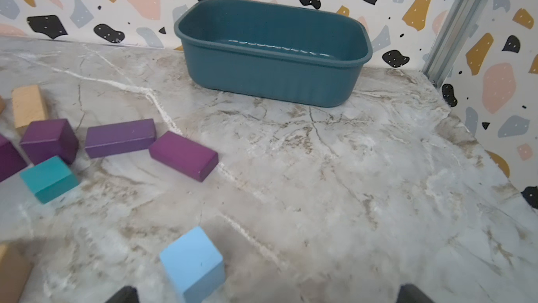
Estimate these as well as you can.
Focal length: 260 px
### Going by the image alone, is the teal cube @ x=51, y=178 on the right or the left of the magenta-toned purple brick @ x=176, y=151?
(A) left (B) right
A

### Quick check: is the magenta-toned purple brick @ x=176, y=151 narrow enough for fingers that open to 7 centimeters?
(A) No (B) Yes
B

